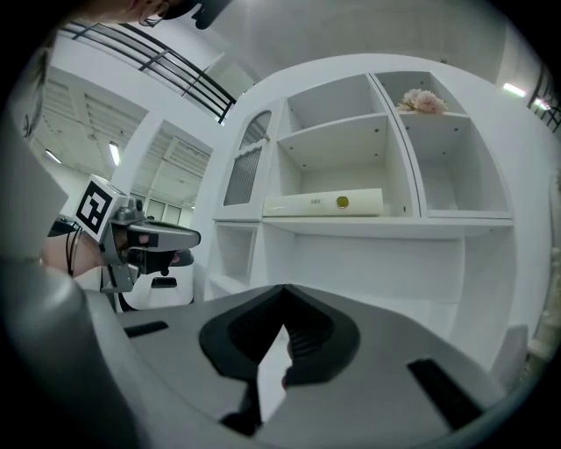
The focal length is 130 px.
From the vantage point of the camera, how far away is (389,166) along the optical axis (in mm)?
353

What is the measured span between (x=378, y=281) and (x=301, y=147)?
1.844ft

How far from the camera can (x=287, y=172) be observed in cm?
51.3

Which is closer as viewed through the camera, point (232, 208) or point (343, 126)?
point (343, 126)

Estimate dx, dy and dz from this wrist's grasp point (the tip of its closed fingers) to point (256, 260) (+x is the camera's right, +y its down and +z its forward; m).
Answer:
(-0.070, 0.061, 0.272)

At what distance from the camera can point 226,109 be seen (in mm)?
1840

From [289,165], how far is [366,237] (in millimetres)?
411

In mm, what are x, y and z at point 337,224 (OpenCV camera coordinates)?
(125, 4, 291)

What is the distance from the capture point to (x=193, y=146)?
153.6cm

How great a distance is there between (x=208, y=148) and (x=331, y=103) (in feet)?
5.776

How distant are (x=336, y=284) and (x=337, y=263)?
3.16 inches

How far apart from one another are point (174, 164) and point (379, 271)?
10.802ft

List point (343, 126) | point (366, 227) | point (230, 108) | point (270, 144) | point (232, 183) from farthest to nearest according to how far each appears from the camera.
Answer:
point (230, 108) > point (232, 183) > point (270, 144) > point (343, 126) > point (366, 227)

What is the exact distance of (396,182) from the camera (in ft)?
0.992

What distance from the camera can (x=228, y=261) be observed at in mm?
588

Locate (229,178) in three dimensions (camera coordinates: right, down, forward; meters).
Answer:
(-0.239, -0.196, 0.554)

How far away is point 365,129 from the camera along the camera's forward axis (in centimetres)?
32.2

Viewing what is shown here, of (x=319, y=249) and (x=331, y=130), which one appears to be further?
(x=319, y=249)

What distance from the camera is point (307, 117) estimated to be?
59.5 centimetres

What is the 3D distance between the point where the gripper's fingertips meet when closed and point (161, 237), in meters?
0.156

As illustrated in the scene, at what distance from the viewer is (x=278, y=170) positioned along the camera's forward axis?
0.465 m

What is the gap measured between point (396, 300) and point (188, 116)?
247.8 centimetres

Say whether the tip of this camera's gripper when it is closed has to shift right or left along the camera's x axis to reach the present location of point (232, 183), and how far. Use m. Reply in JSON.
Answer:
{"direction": "left", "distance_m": 0.205}

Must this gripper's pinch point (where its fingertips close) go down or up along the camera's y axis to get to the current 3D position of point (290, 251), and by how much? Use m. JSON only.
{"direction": "down", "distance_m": 0.067}

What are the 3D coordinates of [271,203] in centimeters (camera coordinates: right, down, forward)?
(-3.3, -5.7, 38.6)

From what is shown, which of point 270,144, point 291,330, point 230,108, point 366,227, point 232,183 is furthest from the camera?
point 230,108

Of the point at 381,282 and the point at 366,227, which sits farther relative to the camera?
the point at 381,282
